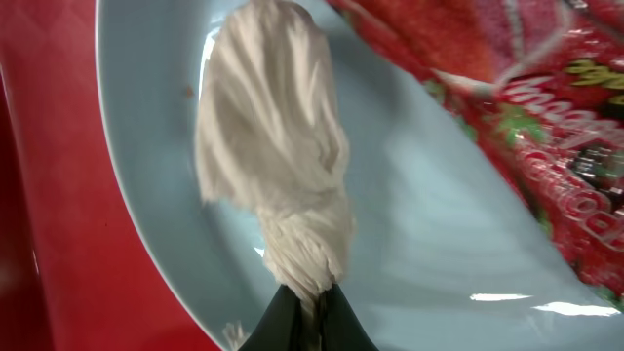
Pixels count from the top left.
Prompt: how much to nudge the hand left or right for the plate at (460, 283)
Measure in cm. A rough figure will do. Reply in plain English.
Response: From here, 4 cm to the right.

